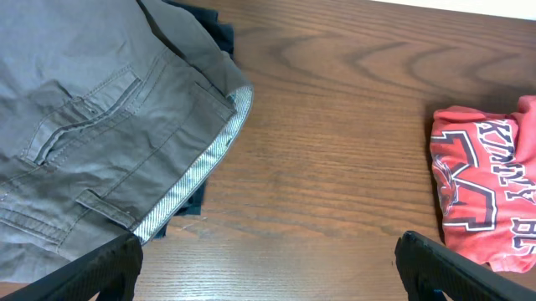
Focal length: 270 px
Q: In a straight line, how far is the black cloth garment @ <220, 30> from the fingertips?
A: 31.4 centimetres in a straight line.
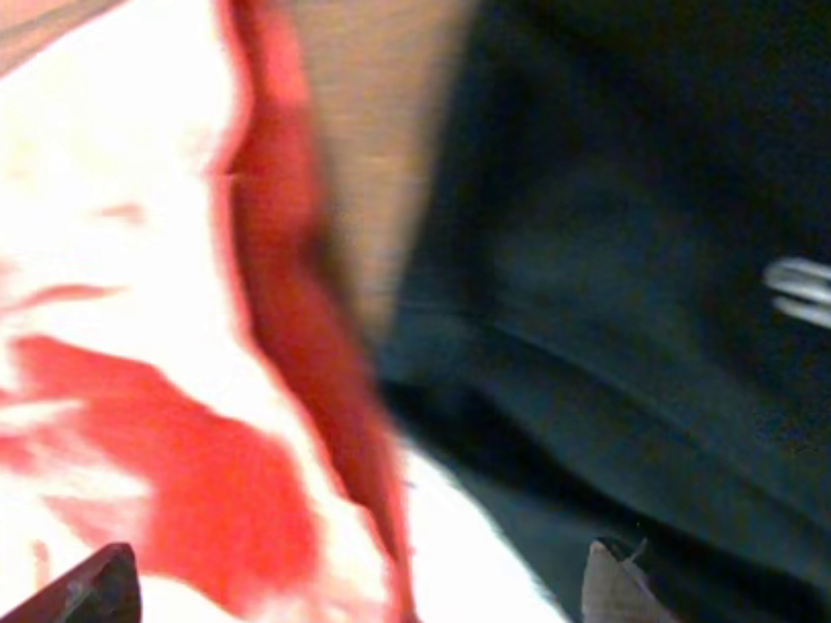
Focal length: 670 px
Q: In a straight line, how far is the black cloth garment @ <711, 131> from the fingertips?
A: 10.5 centimetres in a straight line.
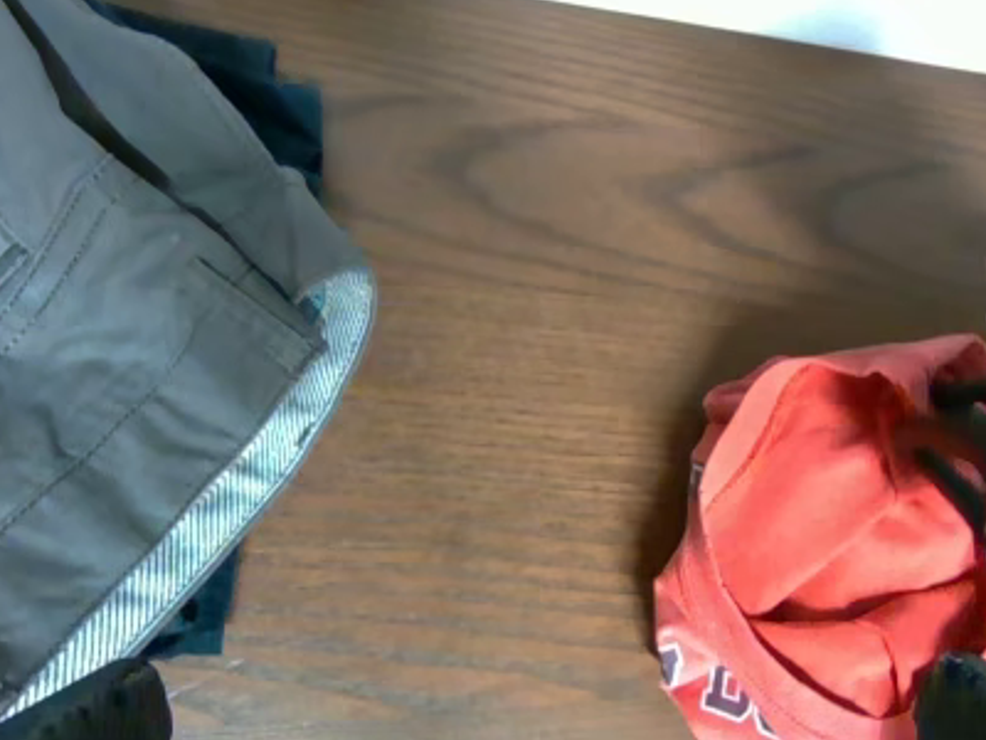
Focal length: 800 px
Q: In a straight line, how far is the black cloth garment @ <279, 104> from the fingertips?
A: 31.6 centimetres in a straight line.
